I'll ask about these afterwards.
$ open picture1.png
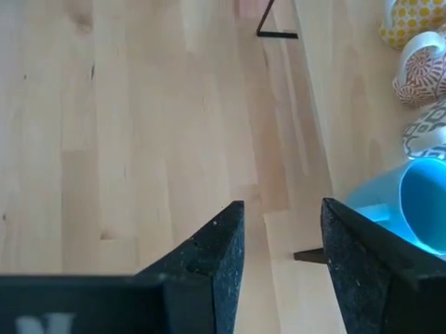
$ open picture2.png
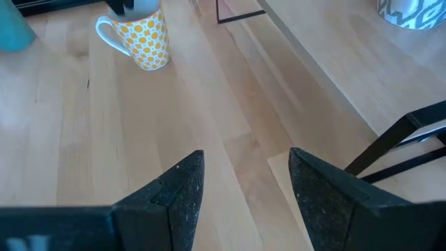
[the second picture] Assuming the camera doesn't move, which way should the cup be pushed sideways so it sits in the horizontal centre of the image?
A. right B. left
A
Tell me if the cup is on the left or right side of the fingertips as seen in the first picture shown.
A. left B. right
B
